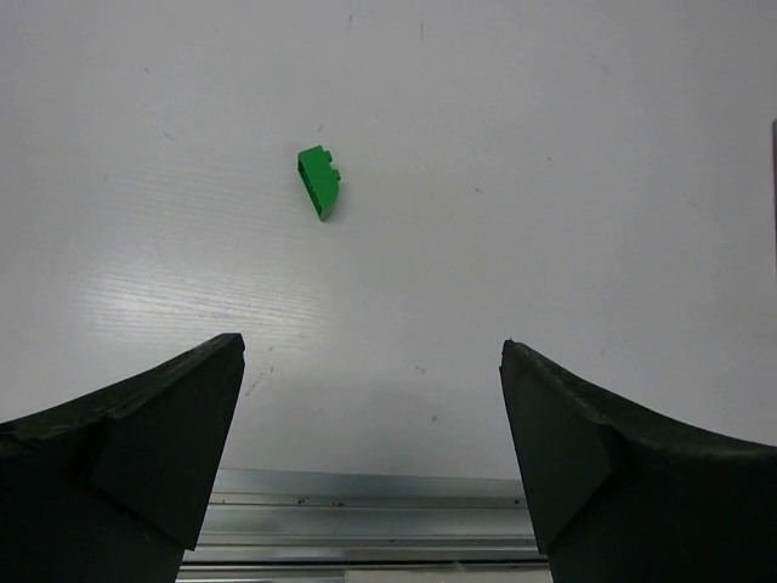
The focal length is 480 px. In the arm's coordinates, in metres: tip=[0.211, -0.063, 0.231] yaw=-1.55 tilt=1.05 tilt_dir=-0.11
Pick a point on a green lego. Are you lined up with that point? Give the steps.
Green lego: at (319, 176)
Where the gripper would land, going straight down: (320, 362)
Gap right in the picture ≈ -0.006 m
Gap up in the picture ≈ 0.136 m
Picture right, in the arm's axes = (cos(yaw), sin(yaw)) = (cos(-1.55), sin(-1.55)) = (0.021, -1.000)
Picture up, in the arm's axes = (-sin(yaw), cos(yaw)) = (1.000, 0.021)
Move = gap right × picture right + gap up × picture up = -0.006 × (0.021, -1.000) + 0.136 × (1.000, 0.021) = (0.136, 0.009) m
New position = tip + move = (0.211, -0.063) + (0.136, 0.009) = (0.347, -0.054) m
Length of the move = √(0.136² + 0.009²) = 0.136 m
Lined up (within 0.02 m)? 0.136 ≥ 0.02, so no
